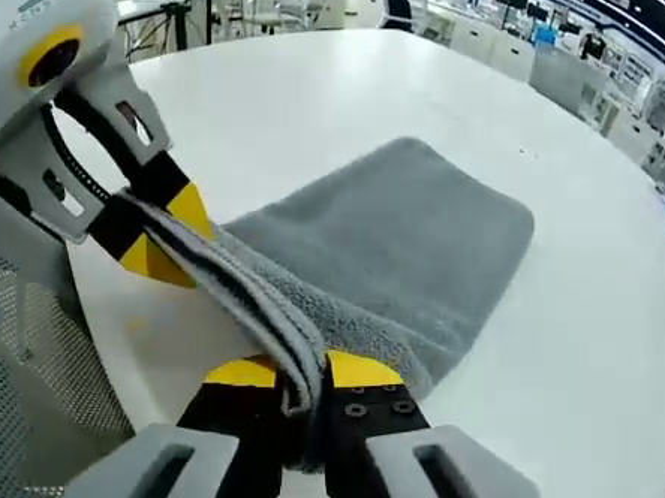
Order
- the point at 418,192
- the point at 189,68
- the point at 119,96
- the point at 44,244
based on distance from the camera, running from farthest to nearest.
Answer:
1. the point at 189,68
2. the point at 418,192
3. the point at 44,244
4. the point at 119,96

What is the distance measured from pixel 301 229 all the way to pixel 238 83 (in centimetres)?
35.5

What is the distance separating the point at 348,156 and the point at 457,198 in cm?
13.1

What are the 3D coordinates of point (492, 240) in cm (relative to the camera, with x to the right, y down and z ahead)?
(15.6, -0.5, 28.1)

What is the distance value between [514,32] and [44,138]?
6.532 meters

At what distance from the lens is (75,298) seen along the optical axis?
19.1 cm

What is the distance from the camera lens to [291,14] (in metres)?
2.597

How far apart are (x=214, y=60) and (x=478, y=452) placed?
0.695 meters

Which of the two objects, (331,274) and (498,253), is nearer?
(331,274)

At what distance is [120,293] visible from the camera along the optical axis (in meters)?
0.198

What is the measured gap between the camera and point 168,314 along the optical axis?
19.8 centimetres

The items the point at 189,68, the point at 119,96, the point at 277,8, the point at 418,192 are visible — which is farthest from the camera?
the point at 277,8

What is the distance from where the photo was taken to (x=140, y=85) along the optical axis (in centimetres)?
42.9

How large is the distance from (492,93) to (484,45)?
7.100ft

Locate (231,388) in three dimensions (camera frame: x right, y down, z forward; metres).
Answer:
(-0.028, 0.041, 0.082)

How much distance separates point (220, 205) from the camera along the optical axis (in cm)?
27.2

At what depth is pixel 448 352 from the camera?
20.0 centimetres

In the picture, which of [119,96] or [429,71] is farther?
[429,71]

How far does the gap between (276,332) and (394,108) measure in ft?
1.468

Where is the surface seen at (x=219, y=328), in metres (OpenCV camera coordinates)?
(-0.075, 0.055, 0.200)

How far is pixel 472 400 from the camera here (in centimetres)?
19.1

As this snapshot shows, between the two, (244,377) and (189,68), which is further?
(189,68)

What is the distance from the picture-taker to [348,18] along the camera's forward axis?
343.0 cm
